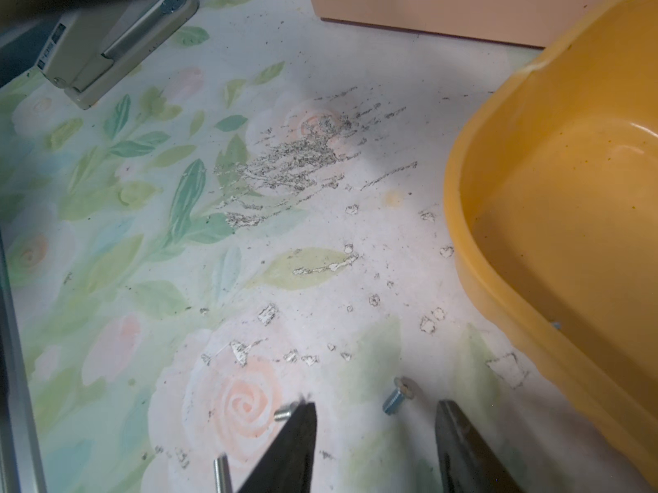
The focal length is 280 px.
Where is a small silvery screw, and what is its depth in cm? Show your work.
Location: (401, 392)
Opposite edges: (382, 406), (407, 385)
Apparent span = √((407 − 382)² + (406 − 385)²) = 33 px
Real span ≈ 1.5 cm
Distance from the camera = focal length × real span / apparent span = 280 × 1.5 / 33 = 12.7 cm
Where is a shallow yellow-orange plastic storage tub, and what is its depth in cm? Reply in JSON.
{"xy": [593, 245], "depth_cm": 14.5}
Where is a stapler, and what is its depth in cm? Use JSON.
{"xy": [103, 38], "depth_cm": 25.2}
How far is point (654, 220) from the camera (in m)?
0.145
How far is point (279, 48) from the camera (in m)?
0.243
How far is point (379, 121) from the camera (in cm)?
19.8
